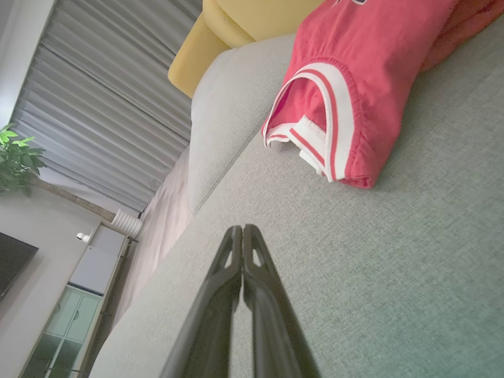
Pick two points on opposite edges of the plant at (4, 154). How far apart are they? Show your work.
Actual span ≈ 71.8 cm
Endpoints: (1, 128), (9, 193)
Span in pixels = sqrt((9 - 1)^2 + (193 - 128)^2) = 65 px
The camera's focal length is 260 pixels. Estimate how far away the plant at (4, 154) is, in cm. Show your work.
Distance = focal length * actual span / span in pixels = 260 * 71.8 / 65 = 287.2 cm
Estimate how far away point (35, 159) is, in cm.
298.4
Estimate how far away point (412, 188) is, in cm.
15.8
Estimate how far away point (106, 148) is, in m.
3.723
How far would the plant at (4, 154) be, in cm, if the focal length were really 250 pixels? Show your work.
Distance = focal length * actual span / span in pixels = 250 * 71.8 / 65 = 276.2 cm
